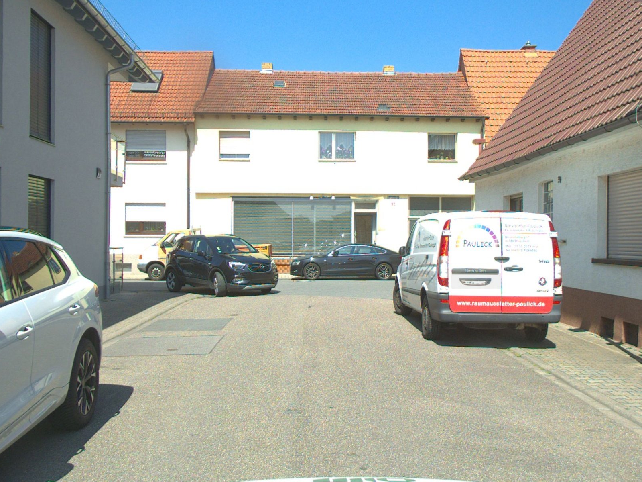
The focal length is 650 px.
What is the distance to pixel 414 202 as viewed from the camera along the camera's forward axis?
2834 cm

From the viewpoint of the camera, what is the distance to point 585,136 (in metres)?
10.2

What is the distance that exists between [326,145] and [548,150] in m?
17.2

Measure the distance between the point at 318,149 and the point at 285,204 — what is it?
2.67 meters

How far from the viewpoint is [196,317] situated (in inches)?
502

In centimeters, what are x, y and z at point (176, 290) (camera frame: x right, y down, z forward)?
(-436, 143, 1967)

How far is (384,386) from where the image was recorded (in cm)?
672

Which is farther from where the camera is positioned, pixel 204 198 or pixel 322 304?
pixel 204 198

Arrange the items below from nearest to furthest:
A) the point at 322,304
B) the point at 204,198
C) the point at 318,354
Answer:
1. the point at 318,354
2. the point at 322,304
3. the point at 204,198

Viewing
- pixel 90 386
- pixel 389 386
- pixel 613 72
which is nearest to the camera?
pixel 90 386

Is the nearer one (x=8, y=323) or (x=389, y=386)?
(x=8, y=323)

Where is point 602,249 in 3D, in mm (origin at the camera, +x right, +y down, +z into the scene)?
(4644, 128, 10639)

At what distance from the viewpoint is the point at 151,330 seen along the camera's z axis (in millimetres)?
11053

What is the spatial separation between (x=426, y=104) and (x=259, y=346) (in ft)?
70.8

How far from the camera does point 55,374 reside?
457 centimetres

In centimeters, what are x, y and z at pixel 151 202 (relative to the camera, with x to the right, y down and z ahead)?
(-725, -159, 2785)

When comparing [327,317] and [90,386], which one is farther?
[327,317]

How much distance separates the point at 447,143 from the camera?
28.5 metres

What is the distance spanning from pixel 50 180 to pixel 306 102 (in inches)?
683

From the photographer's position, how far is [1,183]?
1061 cm

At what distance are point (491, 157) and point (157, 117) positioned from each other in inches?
614

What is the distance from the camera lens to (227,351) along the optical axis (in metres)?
8.83

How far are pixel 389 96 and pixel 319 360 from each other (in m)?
23.2
